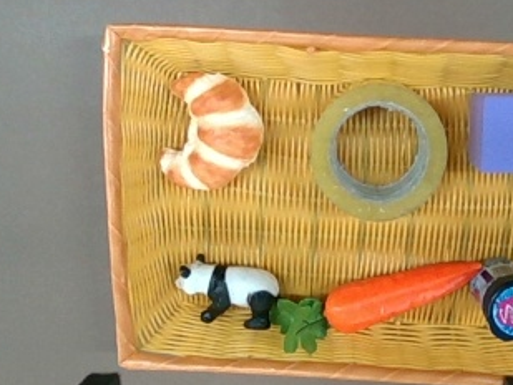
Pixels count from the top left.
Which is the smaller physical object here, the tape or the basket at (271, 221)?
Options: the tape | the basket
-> the tape
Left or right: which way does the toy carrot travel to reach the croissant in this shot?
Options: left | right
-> left
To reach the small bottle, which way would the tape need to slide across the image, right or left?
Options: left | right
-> right
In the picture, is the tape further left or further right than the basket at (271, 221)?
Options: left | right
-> right
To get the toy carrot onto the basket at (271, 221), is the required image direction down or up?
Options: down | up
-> up
